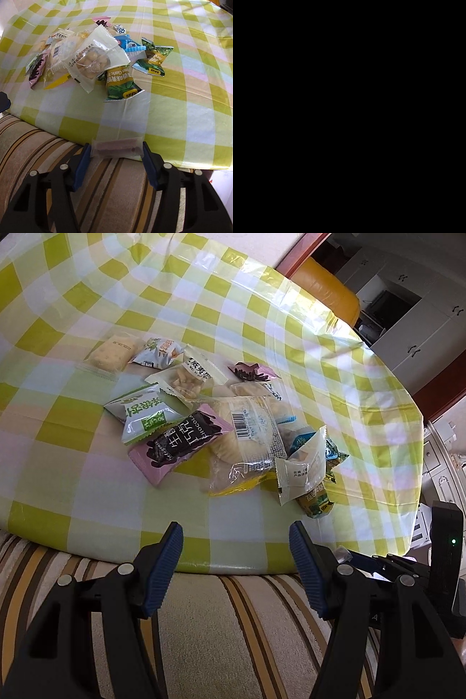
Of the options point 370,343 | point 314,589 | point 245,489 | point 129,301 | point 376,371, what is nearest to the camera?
point 314,589

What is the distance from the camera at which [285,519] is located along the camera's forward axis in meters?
0.225

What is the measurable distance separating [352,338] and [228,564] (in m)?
0.718

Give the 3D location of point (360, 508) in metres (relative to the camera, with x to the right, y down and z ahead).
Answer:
(0.209, 0.069, 0.315)

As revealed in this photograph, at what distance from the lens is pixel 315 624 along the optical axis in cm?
13.2

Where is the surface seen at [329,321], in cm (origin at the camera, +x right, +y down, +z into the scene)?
(28.3, -43.0, 50.9)

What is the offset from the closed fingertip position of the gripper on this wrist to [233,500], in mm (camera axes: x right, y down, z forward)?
(-2, -6, 76)

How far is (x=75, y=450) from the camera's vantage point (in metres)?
0.151

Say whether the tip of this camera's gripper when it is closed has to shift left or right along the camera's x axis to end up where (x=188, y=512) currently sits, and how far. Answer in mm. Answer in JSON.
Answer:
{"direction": "left", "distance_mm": 39}

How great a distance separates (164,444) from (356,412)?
1.610 ft

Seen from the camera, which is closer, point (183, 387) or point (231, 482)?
point (231, 482)

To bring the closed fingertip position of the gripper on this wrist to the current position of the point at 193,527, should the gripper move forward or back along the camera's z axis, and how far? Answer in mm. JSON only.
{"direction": "forward", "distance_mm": 44}

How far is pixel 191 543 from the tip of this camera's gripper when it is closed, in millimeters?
56

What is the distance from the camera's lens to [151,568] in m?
0.076

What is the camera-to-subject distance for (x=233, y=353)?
1.144 feet

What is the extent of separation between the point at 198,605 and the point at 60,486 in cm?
13.4

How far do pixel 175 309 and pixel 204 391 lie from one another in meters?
0.231

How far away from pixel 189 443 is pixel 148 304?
0.330 metres

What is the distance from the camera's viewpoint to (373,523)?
31.9 cm

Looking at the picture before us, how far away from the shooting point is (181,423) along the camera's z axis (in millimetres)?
172

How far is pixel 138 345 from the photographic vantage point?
0.225 meters

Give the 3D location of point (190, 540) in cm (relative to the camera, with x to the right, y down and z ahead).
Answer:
(-3.4, 5.9, 16.8)

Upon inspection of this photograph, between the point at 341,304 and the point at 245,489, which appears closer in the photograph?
the point at 245,489

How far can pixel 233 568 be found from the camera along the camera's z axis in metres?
0.173

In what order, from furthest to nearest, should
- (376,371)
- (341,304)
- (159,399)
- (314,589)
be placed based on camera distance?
(341,304)
(376,371)
(159,399)
(314,589)

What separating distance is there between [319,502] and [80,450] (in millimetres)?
247

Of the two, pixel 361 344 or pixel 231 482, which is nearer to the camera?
pixel 231 482
